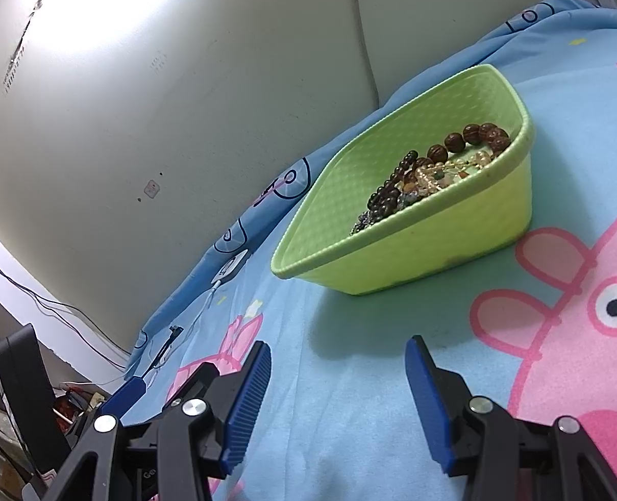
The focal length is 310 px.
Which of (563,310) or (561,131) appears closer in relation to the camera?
(563,310)

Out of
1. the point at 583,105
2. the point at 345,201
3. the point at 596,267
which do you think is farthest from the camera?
the point at 345,201

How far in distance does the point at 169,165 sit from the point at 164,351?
0.350 m

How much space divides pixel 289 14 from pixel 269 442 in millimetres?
479

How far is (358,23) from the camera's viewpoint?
1.126 ft

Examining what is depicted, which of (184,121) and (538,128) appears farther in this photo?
(184,121)

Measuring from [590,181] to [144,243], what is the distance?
2.203 ft

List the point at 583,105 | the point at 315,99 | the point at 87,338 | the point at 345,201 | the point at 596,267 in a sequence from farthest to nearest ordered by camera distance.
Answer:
the point at 87,338 → the point at 315,99 → the point at 345,201 → the point at 583,105 → the point at 596,267

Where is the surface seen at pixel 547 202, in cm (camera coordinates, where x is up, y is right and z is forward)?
(2.7, 12.1, 12.6)

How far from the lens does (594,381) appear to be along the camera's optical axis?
63 millimetres

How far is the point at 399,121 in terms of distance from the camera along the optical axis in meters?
0.251

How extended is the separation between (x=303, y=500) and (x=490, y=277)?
142mm

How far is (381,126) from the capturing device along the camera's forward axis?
10.37 inches

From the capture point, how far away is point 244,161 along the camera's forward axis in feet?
1.563

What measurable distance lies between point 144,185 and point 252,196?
0.692 ft

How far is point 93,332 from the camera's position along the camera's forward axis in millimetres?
762

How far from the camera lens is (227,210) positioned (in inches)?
20.74

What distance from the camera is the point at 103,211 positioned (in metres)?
0.545

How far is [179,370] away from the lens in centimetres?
39.6

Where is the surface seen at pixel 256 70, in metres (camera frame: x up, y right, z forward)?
(0.259, -0.080, 0.394)

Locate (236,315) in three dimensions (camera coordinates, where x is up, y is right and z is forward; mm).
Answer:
(-77, -88, 366)

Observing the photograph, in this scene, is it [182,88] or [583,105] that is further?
[182,88]

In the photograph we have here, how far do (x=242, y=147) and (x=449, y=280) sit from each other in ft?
1.315
